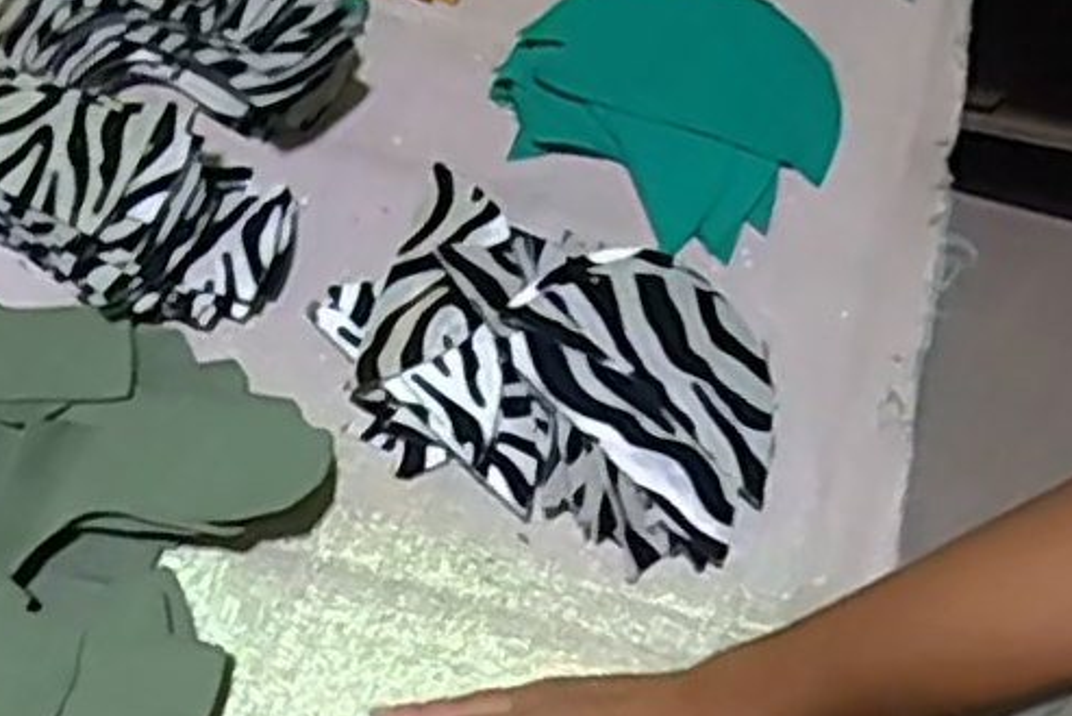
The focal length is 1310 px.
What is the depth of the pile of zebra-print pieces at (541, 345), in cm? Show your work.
Opposite edges: (310, 305), (766, 495)
Real size ≈ 19.9 cm
Size in the image = sqrt((766 - 310)^2 + (495 - 305)^2) = 494 px
Depth = focal length * real size / size in the image = 1310 * 19.9 / 494 = 52.8 cm
